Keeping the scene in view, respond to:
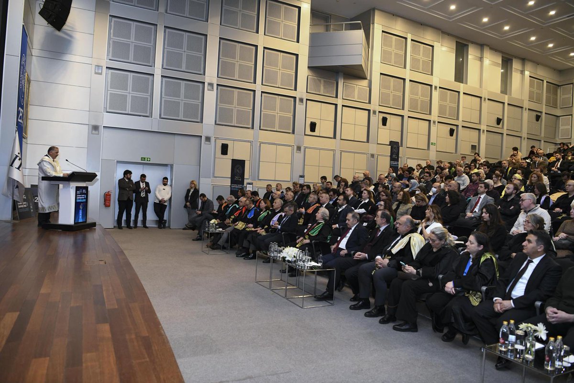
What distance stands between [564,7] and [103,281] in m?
17.4

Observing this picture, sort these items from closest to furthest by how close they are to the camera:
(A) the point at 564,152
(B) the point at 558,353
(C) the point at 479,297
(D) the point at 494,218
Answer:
1. (B) the point at 558,353
2. (C) the point at 479,297
3. (D) the point at 494,218
4. (A) the point at 564,152

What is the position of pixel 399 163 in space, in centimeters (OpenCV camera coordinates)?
(437, -107, 1602)

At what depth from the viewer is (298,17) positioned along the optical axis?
14.2m

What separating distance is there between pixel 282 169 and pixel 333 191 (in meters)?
5.18

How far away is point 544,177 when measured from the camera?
27.6ft

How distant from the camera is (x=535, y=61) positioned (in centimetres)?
1984

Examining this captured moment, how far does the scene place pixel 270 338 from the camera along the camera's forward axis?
3770 mm

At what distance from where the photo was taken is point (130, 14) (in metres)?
12.0

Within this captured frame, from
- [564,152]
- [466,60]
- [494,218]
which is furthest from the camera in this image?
[466,60]

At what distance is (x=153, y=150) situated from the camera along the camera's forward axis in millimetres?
12414

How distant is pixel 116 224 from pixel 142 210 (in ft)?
2.75

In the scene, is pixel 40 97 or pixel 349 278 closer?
pixel 349 278

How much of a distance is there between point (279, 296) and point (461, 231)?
3.75m

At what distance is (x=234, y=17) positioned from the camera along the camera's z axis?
13289 mm

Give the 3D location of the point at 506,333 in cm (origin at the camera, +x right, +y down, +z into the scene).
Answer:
(162, 105, 304)

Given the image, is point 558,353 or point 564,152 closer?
point 558,353

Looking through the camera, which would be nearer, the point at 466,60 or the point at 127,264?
the point at 127,264

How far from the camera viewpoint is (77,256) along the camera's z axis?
19.0ft

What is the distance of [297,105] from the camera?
14.2 meters

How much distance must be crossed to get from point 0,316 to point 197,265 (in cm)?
374

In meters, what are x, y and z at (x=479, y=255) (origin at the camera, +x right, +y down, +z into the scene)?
(1.87, 0.63, 4.00)

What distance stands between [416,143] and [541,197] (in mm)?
10126
